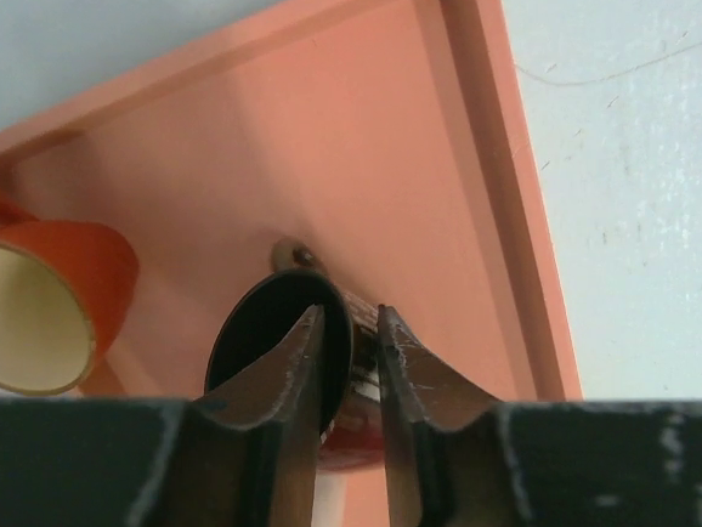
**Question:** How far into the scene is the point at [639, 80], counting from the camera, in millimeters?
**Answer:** 182 mm.

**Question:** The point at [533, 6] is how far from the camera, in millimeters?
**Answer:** 176 mm.

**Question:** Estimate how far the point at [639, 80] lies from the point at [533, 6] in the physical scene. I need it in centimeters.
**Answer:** 5.1 cm.

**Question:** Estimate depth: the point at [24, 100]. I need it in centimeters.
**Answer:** 21.2 cm.

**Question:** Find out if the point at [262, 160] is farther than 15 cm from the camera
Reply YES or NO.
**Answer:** YES.

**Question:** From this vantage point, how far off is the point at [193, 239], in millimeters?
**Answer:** 214 mm.

